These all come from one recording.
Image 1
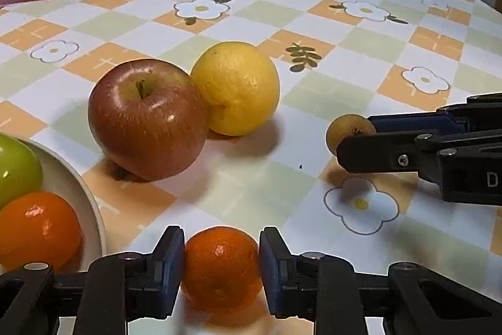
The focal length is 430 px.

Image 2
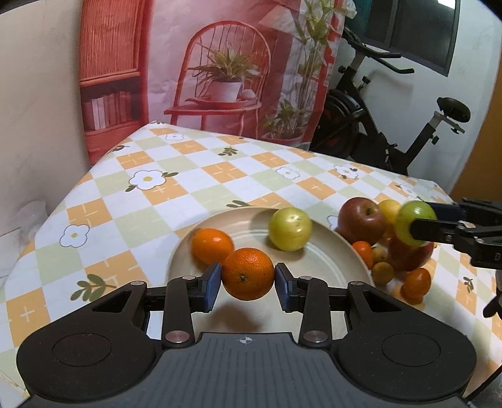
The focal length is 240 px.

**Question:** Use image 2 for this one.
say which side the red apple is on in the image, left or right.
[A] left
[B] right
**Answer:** B

